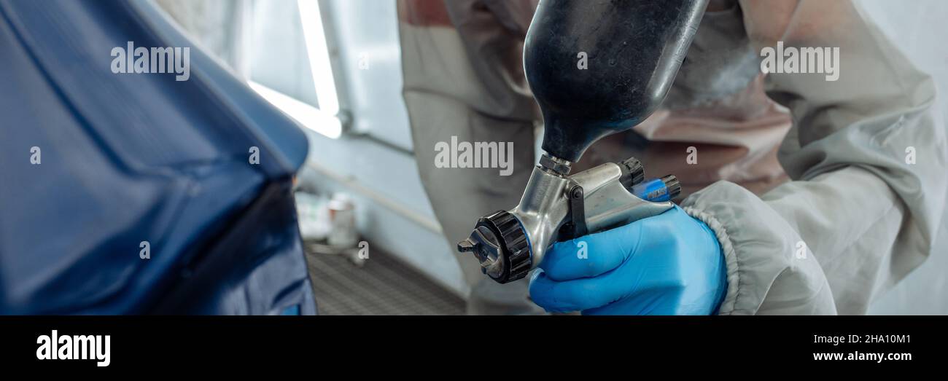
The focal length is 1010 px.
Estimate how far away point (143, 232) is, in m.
0.67
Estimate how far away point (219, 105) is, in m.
0.70
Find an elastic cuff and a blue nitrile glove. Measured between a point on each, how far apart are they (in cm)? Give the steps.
Elastic cuff: at (727, 258), depth ≈ 78.1 cm
Blue nitrile glove: at (636, 270), depth ≈ 74.9 cm
Offset across the image ≈ 7.6 cm
Depth offset = 78.1 − 74.9 = 3.2 cm
Total distance = √(offset across the image² + depth offset²) = √(7.6² + 3.2²) = 8.2 cm
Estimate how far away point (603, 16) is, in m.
0.62
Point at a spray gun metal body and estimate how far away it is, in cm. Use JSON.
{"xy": [564, 213], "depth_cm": 68.7}
